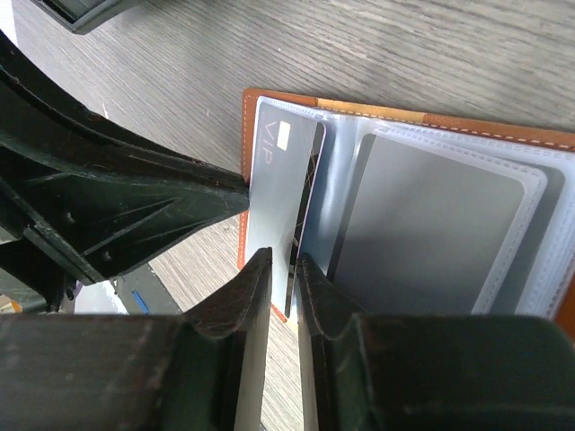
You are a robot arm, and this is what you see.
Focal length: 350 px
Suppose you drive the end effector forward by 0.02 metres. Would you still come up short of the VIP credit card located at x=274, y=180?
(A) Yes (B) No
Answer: A
